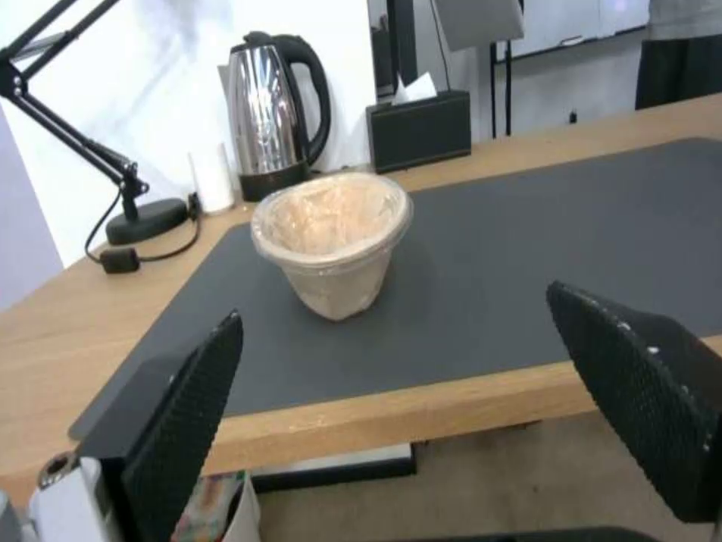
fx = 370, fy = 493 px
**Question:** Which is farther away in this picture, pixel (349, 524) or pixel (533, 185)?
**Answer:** pixel (349, 524)

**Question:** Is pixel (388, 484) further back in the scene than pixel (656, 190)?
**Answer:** yes

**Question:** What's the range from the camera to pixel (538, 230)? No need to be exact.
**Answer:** approx. 0.42 m

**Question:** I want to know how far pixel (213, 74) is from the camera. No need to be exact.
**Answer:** approx. 0.82 m

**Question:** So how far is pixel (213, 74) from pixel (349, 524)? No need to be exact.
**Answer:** approx. 1.10 m

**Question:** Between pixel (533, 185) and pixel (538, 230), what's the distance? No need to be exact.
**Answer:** approx. 0.14 m

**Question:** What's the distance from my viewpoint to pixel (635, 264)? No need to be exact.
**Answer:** approx. 0.33 m

